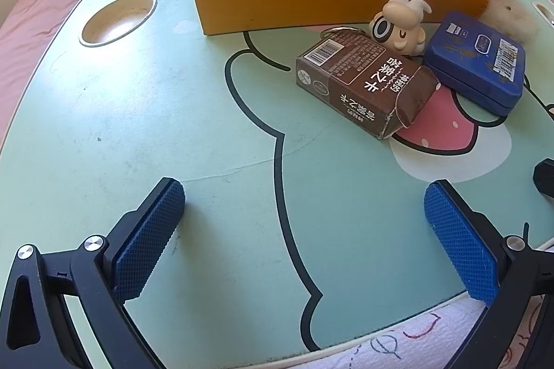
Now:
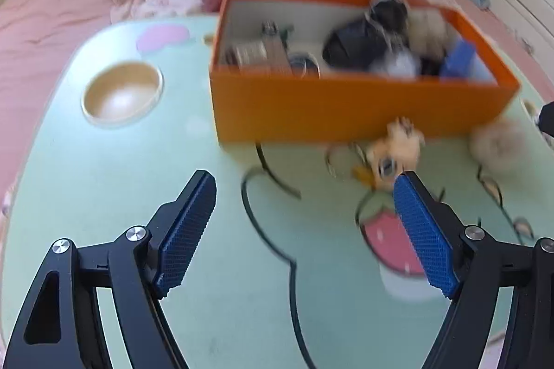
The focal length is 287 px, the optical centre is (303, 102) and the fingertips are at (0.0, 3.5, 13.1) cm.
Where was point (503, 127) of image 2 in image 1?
[514, 1]
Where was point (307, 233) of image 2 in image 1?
[297, 104]
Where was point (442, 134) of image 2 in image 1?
[450, 12]
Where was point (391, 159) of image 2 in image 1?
[387, 21]
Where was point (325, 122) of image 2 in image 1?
out of view
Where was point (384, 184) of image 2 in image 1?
[383, 47]
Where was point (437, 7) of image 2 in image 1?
out of view
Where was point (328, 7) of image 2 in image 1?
out of view
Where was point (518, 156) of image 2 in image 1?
[536, 27]
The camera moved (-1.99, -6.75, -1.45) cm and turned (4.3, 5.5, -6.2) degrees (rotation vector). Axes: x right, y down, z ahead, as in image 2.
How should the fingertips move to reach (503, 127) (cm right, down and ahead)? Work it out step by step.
In image 1: (514, 1)
Lens distortion: too large to triangulate
Depth by eye ~ 18.7 cm
Right of the camera ~ 16.0 cm
Down from the camera ~ 2.0 cm
From the fingertips = (right, down, depth) - fingertips = (16.0, 2.0, 18.7) - (0.0, 3.5, 13.1) = (16.0, -1.5, 5.6) cm
Would the fingertips close on that exact spot? no
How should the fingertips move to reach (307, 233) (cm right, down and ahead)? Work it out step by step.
In image 1: (297, 104)
Lens distortion: too large to triangulate
Depth by eye ~ 15.7 cm
Right of the camera ~ 0.3 cm
Down from the camera ~ 7.8 cm
From the fingertips = (right, down, depth) - fingertips = (0.3, 7.8, 15.7) - (0.0, 3.5, 13.1) = (0.3, 4.3, 2.6) cm
Would the fingertips close on that exact spot? no
